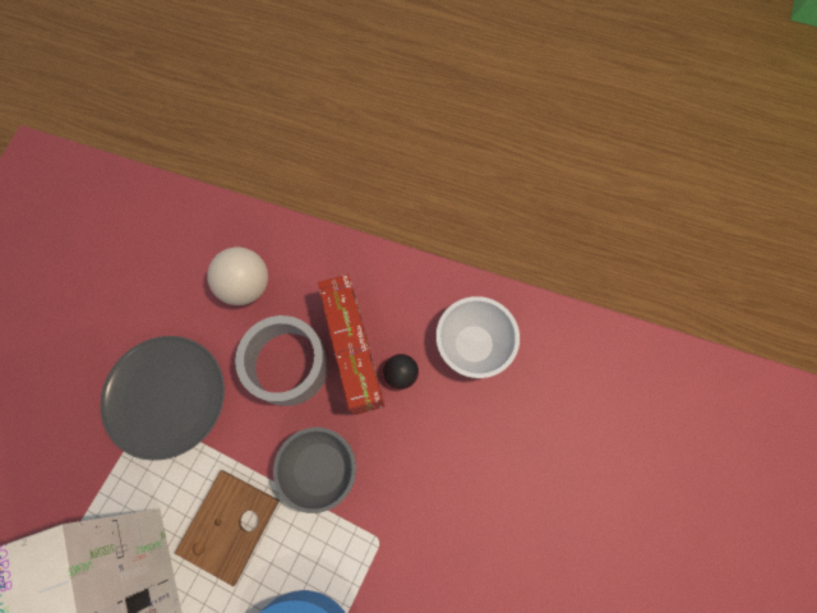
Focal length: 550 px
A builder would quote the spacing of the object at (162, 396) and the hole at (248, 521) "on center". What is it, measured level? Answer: 17.0 cm
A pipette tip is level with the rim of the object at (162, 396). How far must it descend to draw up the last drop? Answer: 0.8 cm
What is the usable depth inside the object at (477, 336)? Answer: 3.8 cm
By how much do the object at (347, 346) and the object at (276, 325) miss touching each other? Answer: 1.4 cm
